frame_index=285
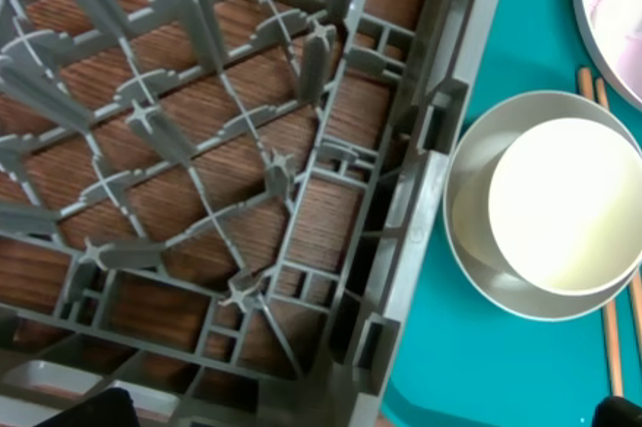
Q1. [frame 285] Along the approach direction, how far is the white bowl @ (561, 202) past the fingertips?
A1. 5 in

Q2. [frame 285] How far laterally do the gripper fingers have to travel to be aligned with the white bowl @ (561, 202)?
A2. 3 in right

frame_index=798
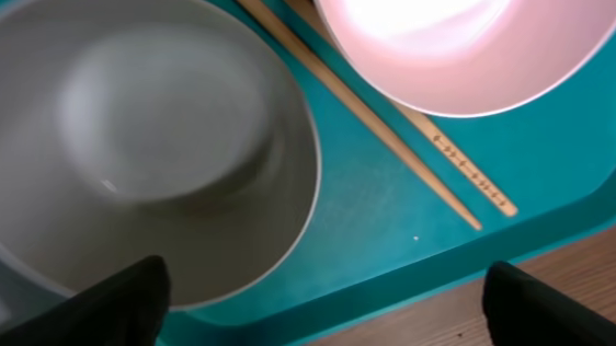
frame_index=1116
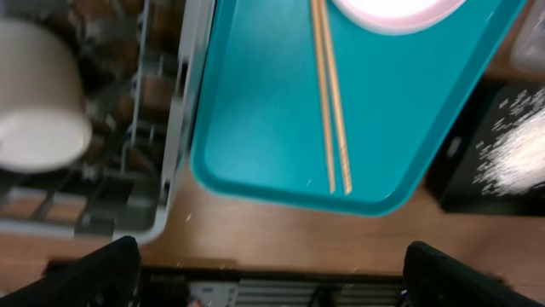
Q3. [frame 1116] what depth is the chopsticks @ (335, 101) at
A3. 12 in

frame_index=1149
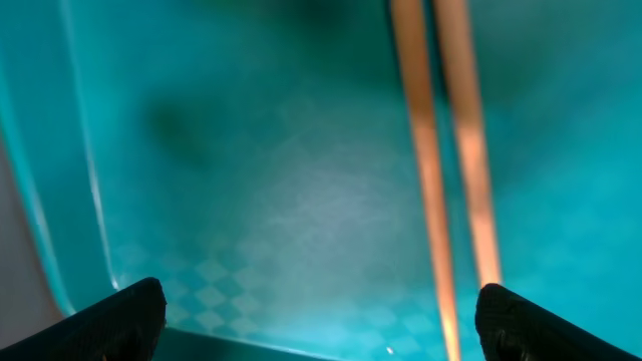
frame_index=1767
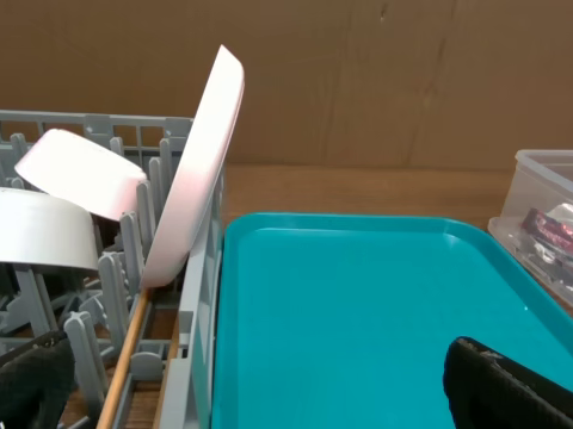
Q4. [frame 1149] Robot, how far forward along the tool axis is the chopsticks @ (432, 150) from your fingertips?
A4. 1 in

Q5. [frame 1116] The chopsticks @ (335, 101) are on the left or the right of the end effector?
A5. Right

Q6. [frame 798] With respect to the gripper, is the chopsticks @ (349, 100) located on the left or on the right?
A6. Right

